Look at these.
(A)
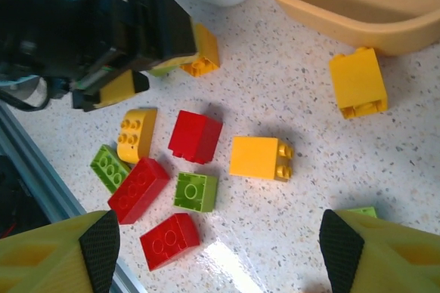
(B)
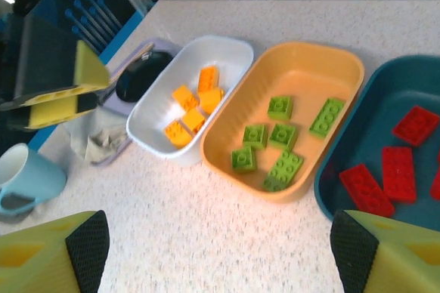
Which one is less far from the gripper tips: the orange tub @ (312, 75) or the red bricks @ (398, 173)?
red bricks
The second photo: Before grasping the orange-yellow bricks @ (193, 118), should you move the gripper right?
nope
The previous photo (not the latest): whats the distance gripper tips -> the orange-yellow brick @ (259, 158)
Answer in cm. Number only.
13.8
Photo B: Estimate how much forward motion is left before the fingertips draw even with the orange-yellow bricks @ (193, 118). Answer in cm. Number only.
38.3
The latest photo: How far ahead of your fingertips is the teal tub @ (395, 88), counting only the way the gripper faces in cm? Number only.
31.6
